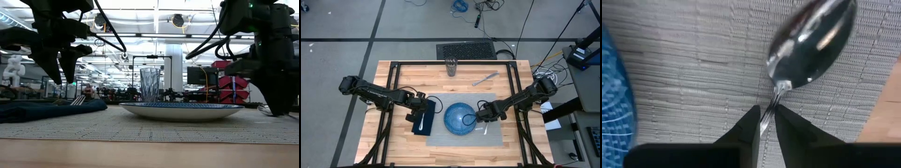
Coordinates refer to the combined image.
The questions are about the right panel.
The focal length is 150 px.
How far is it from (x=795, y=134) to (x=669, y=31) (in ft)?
0.309

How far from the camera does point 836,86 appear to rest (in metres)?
0.109

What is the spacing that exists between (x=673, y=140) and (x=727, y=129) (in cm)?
4.8

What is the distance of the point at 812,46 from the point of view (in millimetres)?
91

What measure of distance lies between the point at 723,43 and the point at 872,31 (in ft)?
0.309

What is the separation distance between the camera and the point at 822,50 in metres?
0.093

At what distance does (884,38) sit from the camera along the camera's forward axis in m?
0.096

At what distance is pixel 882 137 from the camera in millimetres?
127

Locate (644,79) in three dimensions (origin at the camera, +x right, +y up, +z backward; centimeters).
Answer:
(-7.6, 0.4, -10.6)

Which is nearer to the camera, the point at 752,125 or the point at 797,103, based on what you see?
the point at 752,125

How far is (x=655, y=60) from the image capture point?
0.101 meters

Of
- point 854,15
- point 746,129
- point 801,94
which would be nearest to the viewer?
point 746,129

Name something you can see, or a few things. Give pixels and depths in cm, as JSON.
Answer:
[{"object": "spoon", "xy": [810, 44], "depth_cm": 9.1}]

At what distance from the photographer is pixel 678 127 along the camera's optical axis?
122 mm

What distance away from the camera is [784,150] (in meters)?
0.085

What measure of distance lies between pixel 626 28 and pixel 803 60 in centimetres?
11.1

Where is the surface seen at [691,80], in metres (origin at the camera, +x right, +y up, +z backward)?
(-0.042, 0.003, -0.107)

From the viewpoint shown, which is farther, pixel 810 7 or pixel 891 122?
pixel 891 122
